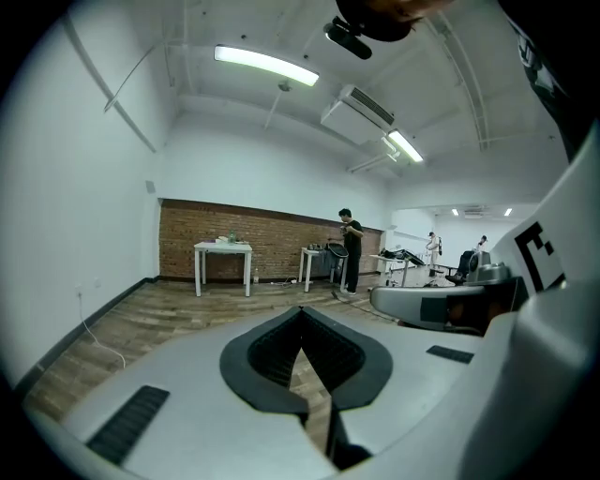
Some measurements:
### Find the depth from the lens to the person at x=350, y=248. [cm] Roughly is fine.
242 cm

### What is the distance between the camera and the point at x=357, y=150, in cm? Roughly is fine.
277 cm

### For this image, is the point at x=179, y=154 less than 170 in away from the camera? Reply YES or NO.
YES

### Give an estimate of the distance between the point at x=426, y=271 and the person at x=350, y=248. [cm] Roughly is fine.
472 cm

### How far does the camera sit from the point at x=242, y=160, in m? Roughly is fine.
2.21 m

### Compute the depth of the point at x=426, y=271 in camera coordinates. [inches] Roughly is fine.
174 in

